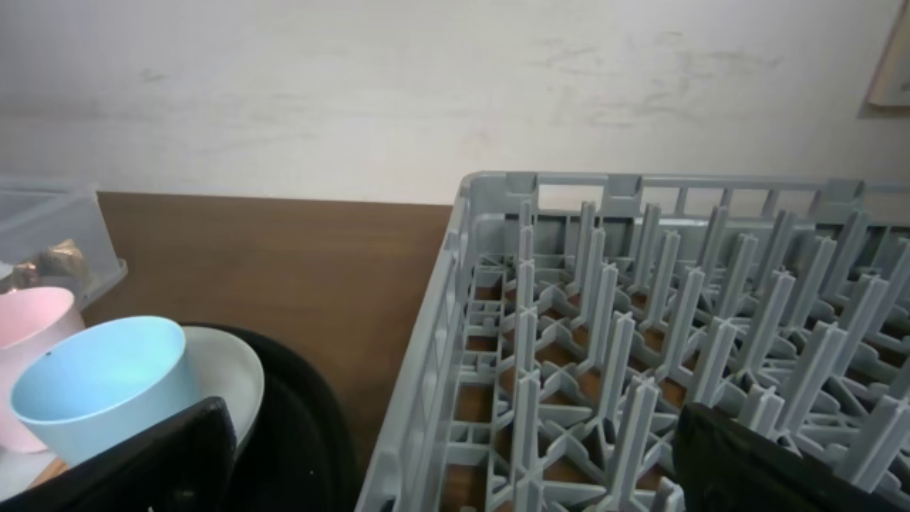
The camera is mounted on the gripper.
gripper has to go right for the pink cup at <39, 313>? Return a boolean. False
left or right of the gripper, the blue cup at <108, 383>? Looks like left.
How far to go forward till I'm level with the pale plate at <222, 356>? 22.0 cm more.
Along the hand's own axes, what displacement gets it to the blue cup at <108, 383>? The gripper should go 20.1 cm left, 10.8 cm down and 13.8 cm forward.
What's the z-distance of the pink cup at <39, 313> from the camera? Approximately 28.5 cm.
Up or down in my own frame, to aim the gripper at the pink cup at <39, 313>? In the tool frame, the vertical direction toward the pink cup at <39, 313> is down.
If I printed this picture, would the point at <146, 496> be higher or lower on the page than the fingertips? In the picture, the point at <146, 496> appears lower than the fingertips.
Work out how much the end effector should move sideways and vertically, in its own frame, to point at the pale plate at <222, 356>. It's 17.9 cm left and 14.9 cm down.
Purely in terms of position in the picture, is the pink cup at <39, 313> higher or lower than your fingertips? The pink cup at <39, 313> is higher in the picture.
